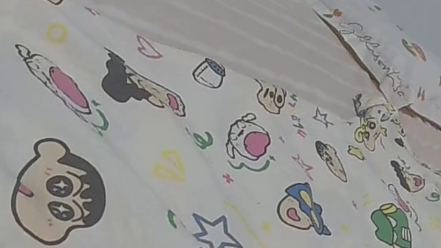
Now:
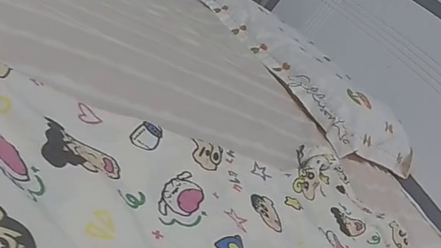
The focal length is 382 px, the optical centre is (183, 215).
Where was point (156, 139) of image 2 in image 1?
[219, 77]
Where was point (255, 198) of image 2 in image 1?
[320, 146]
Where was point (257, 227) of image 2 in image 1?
[323, 176]
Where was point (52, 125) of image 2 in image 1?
[112, 57]
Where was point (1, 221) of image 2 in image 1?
[63, 157]
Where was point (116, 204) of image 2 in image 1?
[184, 144]
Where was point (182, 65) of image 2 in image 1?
[235, 5]
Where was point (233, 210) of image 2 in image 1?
[299, 156]
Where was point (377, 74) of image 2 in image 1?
[430, 26]
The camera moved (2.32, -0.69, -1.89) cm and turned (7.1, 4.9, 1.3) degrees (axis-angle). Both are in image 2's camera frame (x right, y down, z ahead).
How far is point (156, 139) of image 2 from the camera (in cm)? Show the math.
In image 1: (219, 77)
Lens distortion: too large to triangulate
Depth ≈ 31.2 cm
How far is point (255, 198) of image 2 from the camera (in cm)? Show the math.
In image 1: (320, 146)
Lens distortion: too large to triangulate
Depth ≈ 35.8 cm
